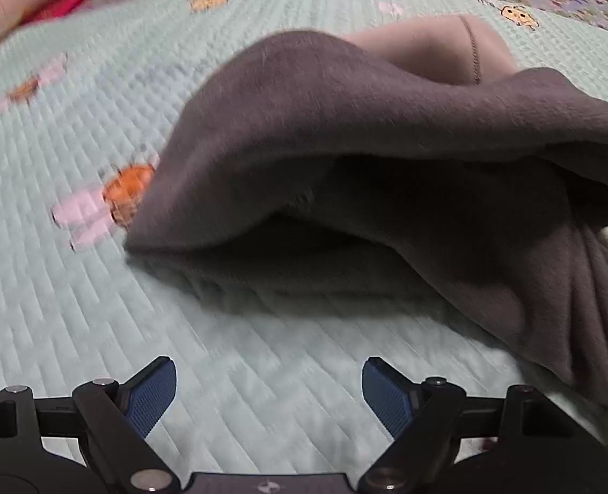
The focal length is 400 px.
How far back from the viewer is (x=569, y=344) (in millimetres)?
186

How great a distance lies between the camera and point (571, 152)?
7.20 inches

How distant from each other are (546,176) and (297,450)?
20.6cm

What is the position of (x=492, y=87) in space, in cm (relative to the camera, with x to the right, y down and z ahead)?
(9.9, -8.3, 17.9)

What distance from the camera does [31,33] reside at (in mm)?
665

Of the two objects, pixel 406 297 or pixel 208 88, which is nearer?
pixel 208 88

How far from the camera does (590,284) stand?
0.181 meters

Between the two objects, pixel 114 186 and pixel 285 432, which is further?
pixel 114 186

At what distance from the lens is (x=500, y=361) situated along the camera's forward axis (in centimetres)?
20.8

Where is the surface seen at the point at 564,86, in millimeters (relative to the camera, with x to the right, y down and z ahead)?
(150, -92, 178)

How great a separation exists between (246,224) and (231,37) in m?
0.409

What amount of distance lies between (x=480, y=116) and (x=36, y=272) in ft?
1.041

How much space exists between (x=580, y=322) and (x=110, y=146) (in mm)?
418

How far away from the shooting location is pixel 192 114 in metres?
0.206

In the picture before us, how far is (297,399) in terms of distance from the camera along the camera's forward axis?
0.203 m

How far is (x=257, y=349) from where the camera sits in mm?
223

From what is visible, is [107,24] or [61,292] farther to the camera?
[107,24]

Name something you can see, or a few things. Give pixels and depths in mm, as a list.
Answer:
- crumpled garment [381, 182]: 222 mm
- mint bee-print quilt [22, 245]: 285 mm
